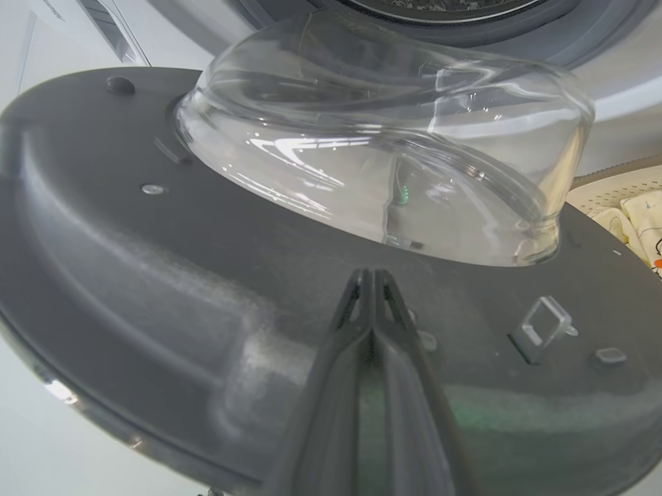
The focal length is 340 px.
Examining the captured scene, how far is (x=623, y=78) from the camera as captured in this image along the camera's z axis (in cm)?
29.4

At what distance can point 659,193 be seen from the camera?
0.363 m

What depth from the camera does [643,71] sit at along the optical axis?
0.278 meters

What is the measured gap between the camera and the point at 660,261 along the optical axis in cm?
34.8

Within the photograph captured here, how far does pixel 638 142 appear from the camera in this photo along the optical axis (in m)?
0.348

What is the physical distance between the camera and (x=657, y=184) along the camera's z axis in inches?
14.39

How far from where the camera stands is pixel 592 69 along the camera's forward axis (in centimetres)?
29.9

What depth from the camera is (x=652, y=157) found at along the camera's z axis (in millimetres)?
346

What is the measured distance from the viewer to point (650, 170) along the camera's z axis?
359mm
